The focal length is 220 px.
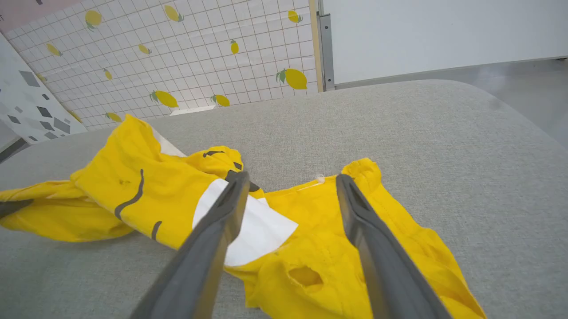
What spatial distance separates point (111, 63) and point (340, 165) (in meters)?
1.075

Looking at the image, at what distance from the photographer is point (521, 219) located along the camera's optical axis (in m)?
0.165

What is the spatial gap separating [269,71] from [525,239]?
0.831m

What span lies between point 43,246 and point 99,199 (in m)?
0.145

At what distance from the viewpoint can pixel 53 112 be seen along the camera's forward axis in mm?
1070

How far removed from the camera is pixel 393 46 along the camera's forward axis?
35.71 inches

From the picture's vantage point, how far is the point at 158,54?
2.742 feet

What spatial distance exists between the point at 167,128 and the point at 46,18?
0.918m

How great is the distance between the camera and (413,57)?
0.928 m

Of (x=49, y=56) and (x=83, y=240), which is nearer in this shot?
(x=83, y=240)

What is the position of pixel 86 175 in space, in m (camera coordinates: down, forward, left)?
(0.016, 0.195, 0.181)

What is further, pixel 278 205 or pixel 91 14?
pixel 91 14

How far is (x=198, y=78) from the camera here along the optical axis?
891mm

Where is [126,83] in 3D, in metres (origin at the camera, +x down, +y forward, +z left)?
(-0.322, 0.935, 0.684)

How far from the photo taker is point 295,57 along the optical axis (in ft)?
2.630

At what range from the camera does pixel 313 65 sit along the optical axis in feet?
2.668

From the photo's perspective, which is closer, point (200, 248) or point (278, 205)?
point (200, 248)
